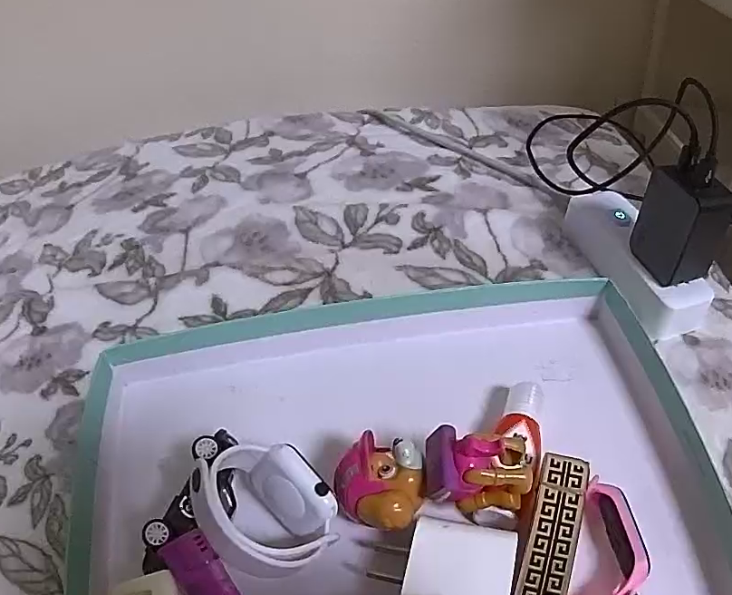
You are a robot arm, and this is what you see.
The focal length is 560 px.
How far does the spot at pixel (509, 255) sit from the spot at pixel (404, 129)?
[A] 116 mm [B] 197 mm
[B]
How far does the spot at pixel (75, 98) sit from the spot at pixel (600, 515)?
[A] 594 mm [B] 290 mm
[A]
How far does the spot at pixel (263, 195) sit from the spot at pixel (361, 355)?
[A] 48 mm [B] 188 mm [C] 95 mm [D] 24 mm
[B]
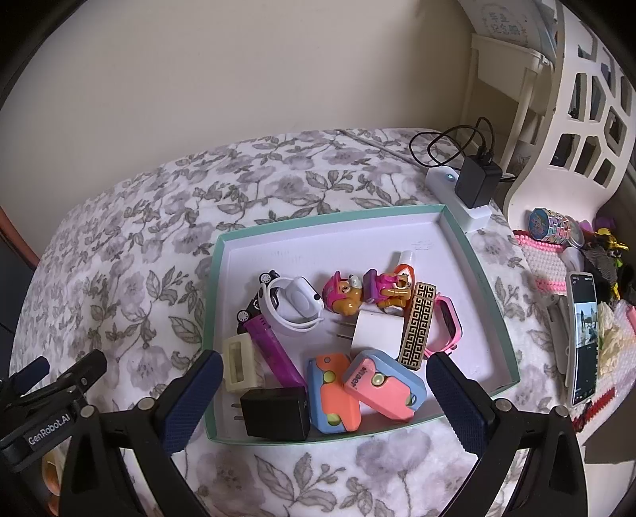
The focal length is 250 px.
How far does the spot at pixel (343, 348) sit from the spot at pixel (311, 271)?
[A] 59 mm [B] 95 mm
[B]
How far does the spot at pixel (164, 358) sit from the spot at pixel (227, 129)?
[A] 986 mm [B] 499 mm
[B]
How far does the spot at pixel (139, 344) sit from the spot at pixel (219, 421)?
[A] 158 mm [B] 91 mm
[A]
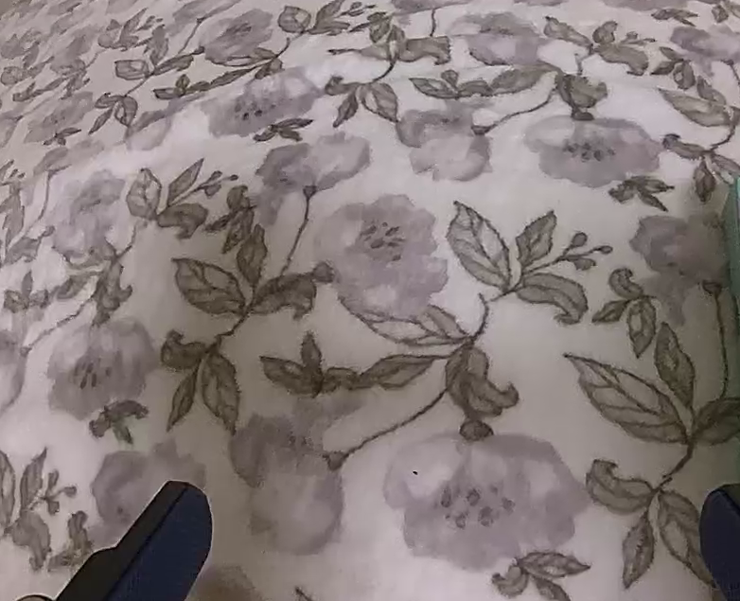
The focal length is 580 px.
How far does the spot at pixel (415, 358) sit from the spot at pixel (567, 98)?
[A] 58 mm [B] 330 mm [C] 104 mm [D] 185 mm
[D]
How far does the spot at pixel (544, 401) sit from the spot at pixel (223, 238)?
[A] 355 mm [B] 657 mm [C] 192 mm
[C]
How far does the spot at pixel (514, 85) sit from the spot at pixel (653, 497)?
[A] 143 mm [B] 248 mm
[B]
